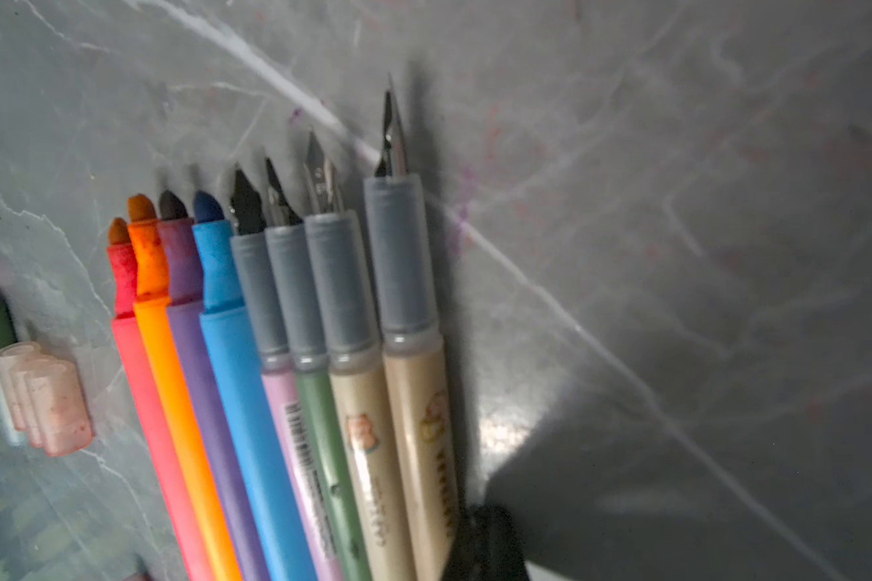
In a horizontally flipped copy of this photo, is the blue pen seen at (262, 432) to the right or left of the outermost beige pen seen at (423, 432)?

right

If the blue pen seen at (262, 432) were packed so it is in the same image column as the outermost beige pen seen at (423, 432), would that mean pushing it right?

yes

